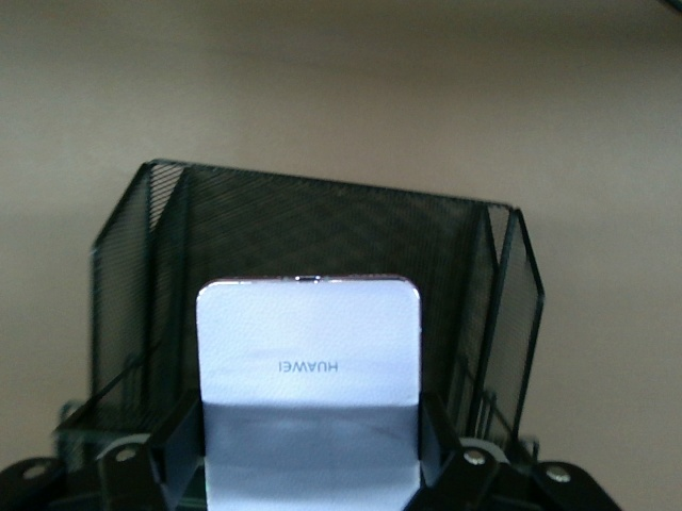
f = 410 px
* **lens-to-phone seen at 310,373 distance:** 13.7 cm
* **the rack seen at 321,235 depth from viewpoint:** 33.9 cm
* **distance from camera to the surface at 124,405:** 24.7 cm
* **more remote of the surface at 595,84 and the surface at 101,438:** The surface at 595,84
* **camera proximity the surface at 81,134 vs the surface at 512,449:** The surface at 512,449
* **depth of the surface at 555,275:** 35.5 cm
